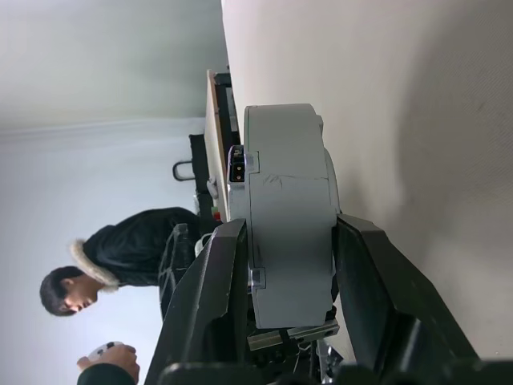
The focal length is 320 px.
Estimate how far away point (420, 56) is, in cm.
13.3
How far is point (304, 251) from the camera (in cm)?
9.4
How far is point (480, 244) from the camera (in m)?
0.116
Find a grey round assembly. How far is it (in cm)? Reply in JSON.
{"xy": [287, 213], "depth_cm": 9.2}
